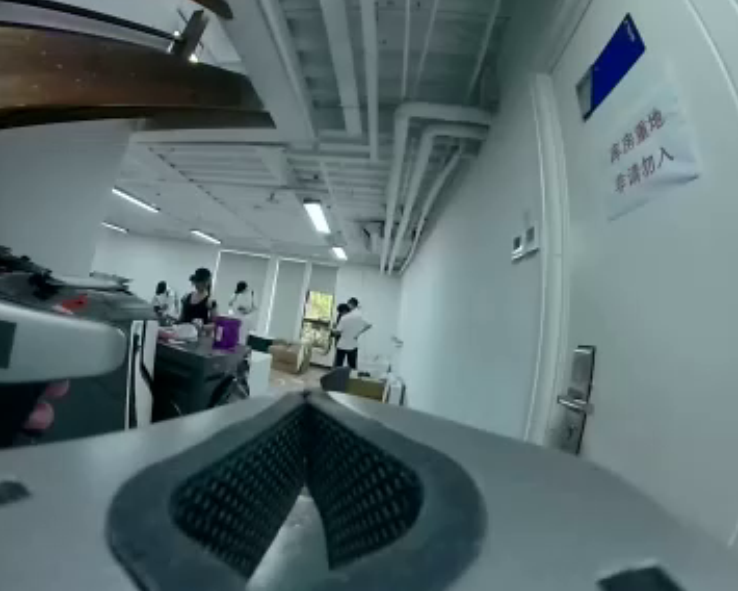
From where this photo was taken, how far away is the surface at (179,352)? Approximately 1.29 m
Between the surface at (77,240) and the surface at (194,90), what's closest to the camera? The surface at (194,90)
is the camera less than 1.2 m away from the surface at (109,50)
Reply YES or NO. YES
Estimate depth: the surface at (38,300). Approximately 0.63 m
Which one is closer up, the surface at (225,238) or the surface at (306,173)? The surface at (306,173)
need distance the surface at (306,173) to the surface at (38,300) Approximately 2.86 m
